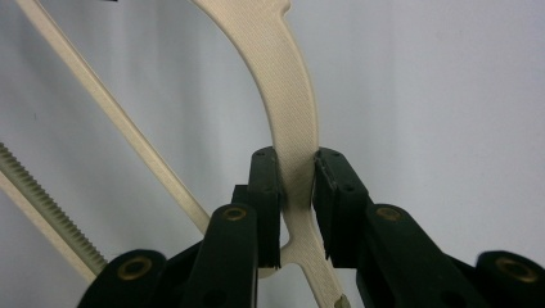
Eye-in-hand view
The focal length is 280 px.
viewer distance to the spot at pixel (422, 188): 8.1 in
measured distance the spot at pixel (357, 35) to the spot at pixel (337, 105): 2.1 in
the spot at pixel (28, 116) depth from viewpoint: 6.2 in
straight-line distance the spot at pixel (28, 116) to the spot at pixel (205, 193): 4.2 in
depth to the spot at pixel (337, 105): 7.6 in
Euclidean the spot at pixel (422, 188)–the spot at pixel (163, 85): 7.6 in
